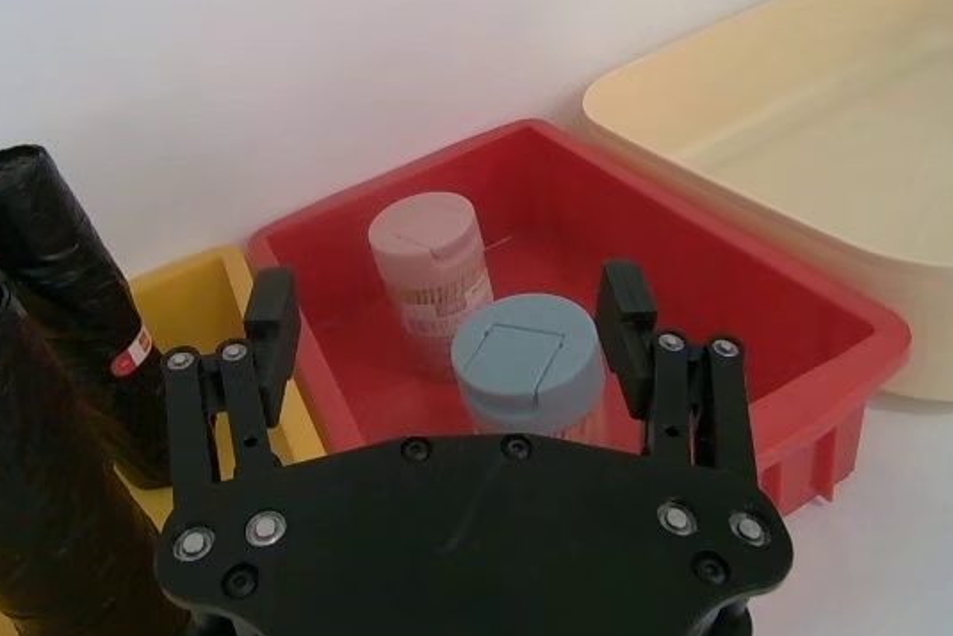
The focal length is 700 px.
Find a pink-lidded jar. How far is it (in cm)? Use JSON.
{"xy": [430, 264], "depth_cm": 31.0}
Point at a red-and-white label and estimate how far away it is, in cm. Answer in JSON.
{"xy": [132, 353], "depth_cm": 28.3}
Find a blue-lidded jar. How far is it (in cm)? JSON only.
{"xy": [522, 364], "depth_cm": 23.2}
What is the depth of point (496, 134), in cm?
41.7
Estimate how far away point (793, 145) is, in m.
0.486
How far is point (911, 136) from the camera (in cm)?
46.7
